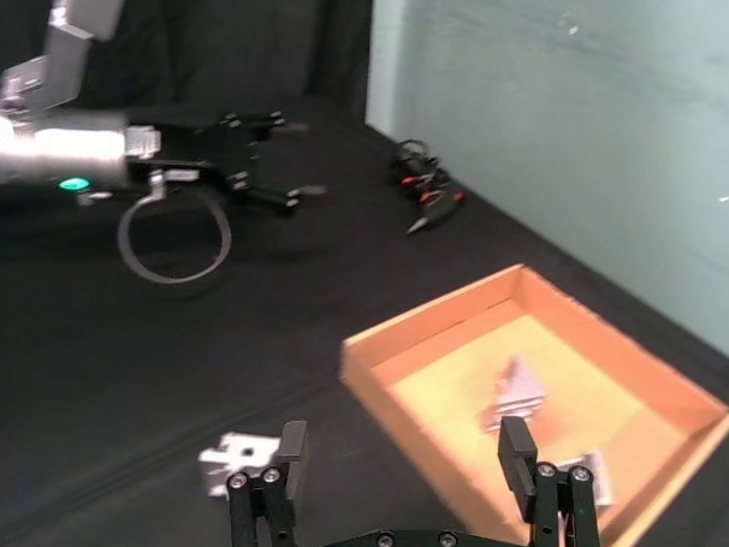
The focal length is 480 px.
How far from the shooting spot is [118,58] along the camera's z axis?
2.470 feet

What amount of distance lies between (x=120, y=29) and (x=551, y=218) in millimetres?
789

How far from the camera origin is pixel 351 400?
34.5 centimetres

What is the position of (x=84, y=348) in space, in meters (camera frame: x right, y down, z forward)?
(-0.208, 0.055, 0.351)

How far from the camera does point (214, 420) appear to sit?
0.318 metres

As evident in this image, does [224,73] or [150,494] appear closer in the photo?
[150,494]

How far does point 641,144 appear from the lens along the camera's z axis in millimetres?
704

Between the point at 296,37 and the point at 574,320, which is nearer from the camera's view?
the point at 574,320

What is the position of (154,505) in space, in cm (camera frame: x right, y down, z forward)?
(-12.0, 13.3, 27.0)

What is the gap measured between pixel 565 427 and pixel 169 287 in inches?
13.46

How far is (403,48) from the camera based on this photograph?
1075mm

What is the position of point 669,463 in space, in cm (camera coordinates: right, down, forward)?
(21.8, 13.6, 33.4)

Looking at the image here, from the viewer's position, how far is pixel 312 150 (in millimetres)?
674

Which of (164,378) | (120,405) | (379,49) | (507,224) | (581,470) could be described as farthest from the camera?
(379,49)

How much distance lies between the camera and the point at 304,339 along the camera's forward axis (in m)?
0.386

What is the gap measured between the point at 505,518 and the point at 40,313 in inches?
14.39

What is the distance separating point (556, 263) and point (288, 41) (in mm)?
652

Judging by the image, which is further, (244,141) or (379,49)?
(379,49)

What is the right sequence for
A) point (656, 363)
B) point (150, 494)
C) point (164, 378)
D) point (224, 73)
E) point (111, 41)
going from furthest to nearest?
point (224, 73) > point (111, 41) > point (656, 363) > point (164, 378) > point (150, 494)

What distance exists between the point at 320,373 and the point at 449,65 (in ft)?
2.704

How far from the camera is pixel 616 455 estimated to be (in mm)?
335

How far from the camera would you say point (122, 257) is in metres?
0.436

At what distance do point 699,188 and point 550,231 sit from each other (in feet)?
0.858
